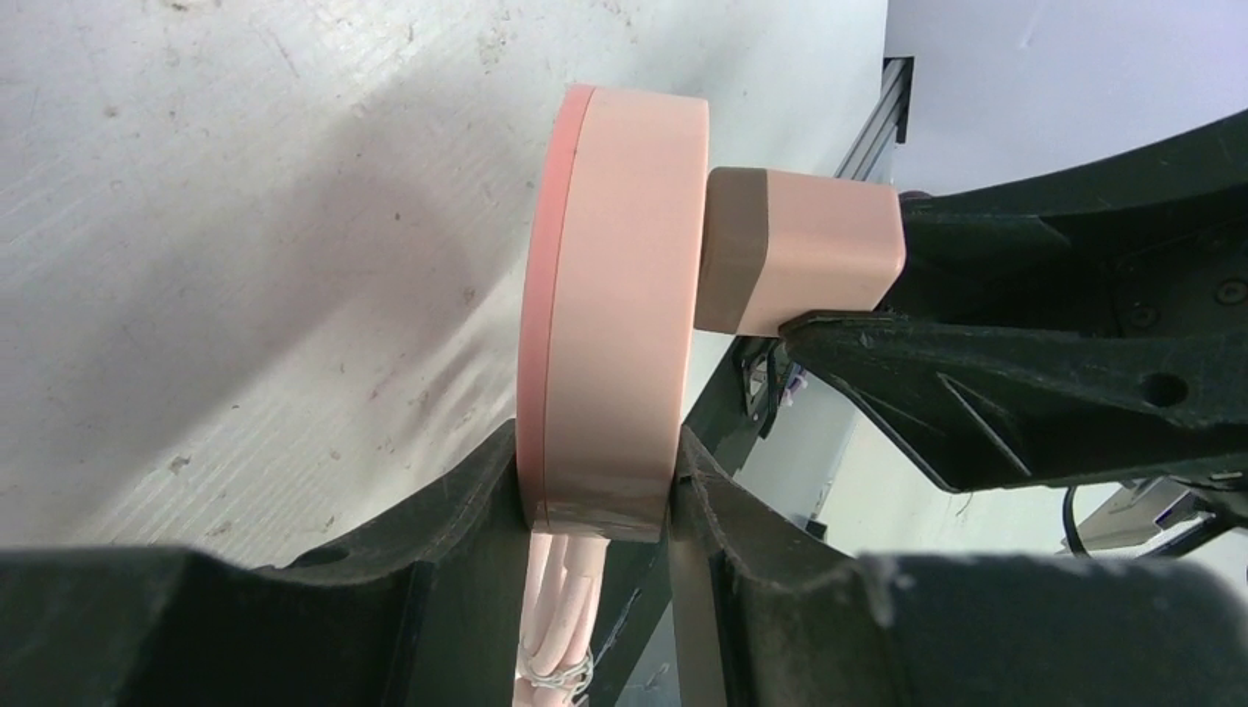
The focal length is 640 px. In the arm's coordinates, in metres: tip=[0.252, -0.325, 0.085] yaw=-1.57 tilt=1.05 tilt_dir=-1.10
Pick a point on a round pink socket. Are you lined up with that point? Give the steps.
Round pink socket: pixel (618, 265)
Spot straight below the gripper: (385, 352)
Gap right in the image ~ -0.021 m, after correcting for the viewing angle (in raw pixels, the point is right of the landing spot)
Gap up in the image ~ 0.051 m
Image right, in the arm's axes = (cos(yaw), sin(yaw)) = (cos(-1.57), sin(-1.57)) = (0.001, -1.000)
Image up, in the arm's axes = (-sin(yaw), cos(yaw)) = (1.000, 0.001)
Move = gap right * image right + gap up * image up = -0.021 * (0.001, -1.000) + 0.051 * (1.000, 0.001) = (0.051, 0.021) m
New position = tip + move = (0.252, -0.325) + (0.051, 0.021) = (0.303, -0.304) m
Distance to move = sqrt(0.051**2 + 0.021**2) = 0.055 m
Lined up (within 0.02 m)? 0.055 >= 0.02, so no
